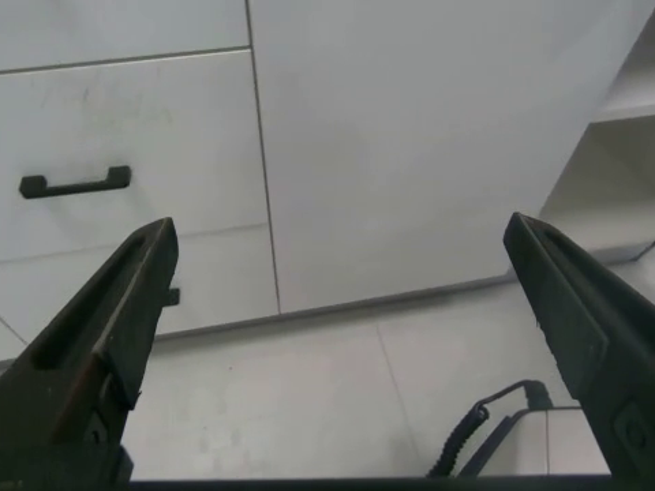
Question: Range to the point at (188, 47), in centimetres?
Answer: 37.3

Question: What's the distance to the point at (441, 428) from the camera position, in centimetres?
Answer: 70.9

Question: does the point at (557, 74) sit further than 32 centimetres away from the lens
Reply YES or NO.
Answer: YES

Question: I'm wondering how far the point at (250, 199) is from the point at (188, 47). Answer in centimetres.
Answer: 18.5

